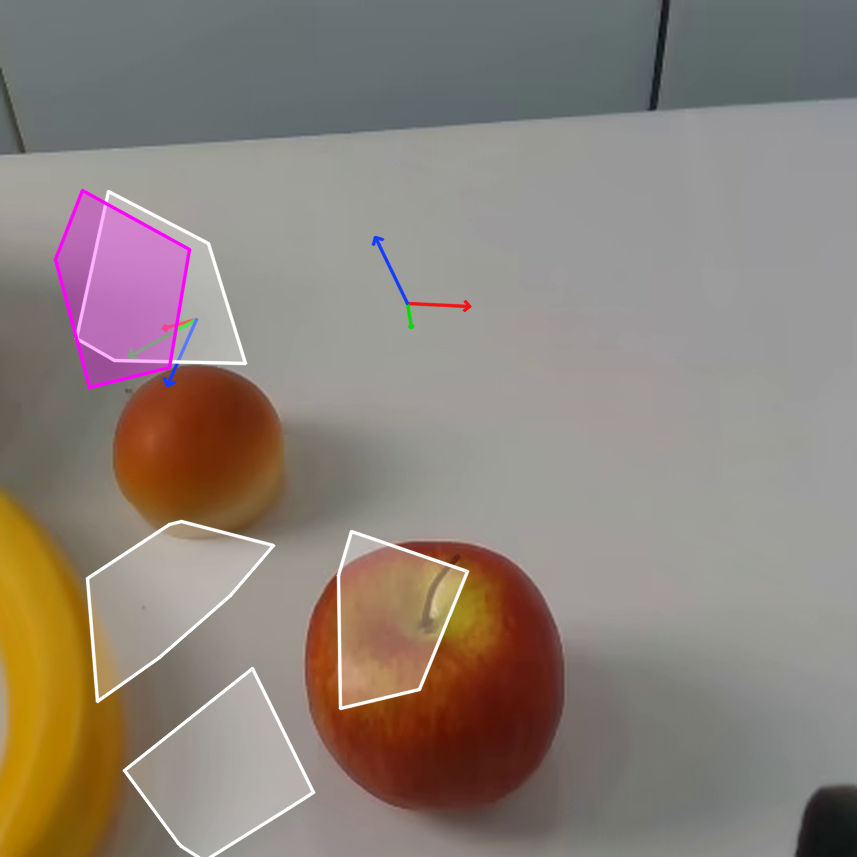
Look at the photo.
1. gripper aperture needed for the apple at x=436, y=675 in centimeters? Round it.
7 cm
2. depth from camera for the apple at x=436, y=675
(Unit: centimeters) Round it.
35 cm
